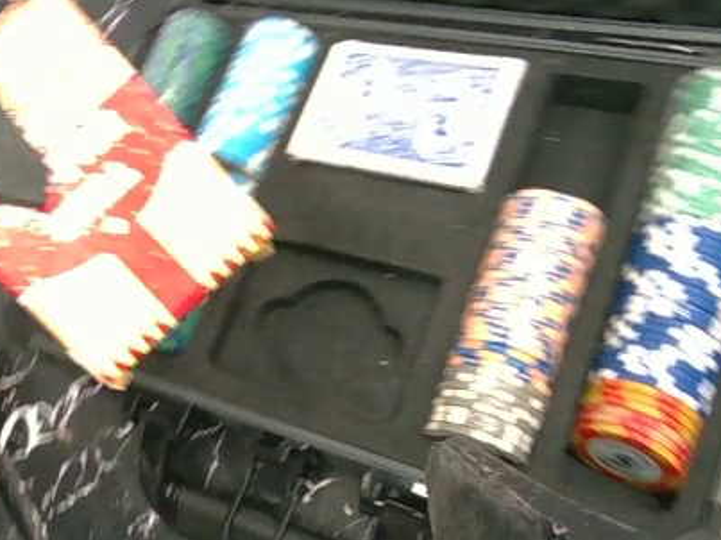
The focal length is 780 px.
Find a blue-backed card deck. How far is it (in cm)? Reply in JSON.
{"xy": [405, 111], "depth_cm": 35.2}
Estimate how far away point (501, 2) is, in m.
0.37
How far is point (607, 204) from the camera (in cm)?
31.7
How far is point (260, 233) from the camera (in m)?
0.22
